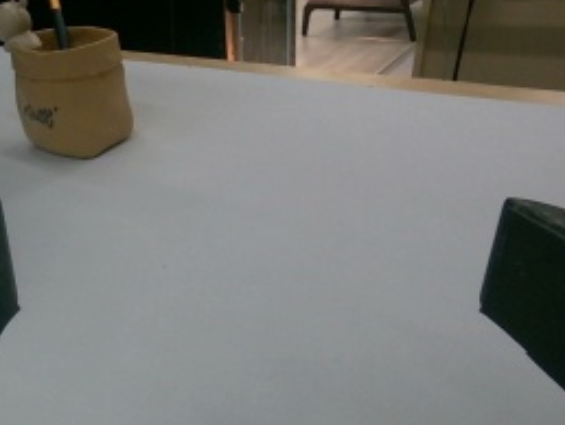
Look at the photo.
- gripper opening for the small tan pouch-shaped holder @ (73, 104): 3 inches
